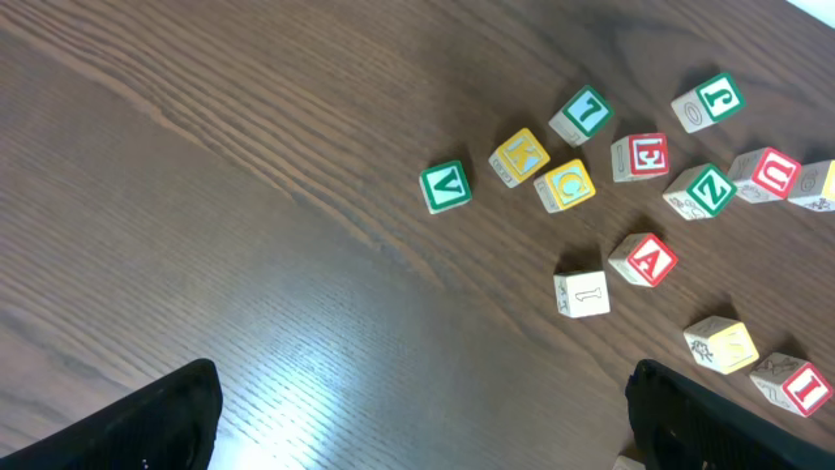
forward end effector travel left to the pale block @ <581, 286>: 18.8 cm.
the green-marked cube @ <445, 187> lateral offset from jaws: 1.8 cm to the right.
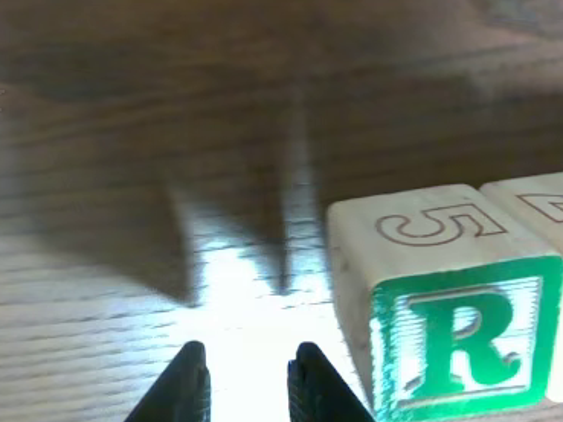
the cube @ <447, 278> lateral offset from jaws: 3.1 cm to the right.
